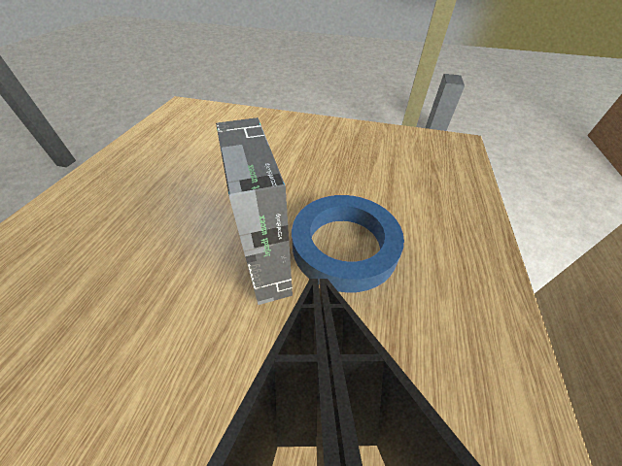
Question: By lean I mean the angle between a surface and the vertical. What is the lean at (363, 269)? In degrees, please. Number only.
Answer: 90

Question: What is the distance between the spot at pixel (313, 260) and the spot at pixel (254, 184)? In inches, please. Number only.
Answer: 5

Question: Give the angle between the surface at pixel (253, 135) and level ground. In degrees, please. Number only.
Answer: 0

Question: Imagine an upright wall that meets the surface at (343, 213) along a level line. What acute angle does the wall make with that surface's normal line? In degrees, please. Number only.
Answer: 90

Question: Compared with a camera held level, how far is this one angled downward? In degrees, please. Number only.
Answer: 48

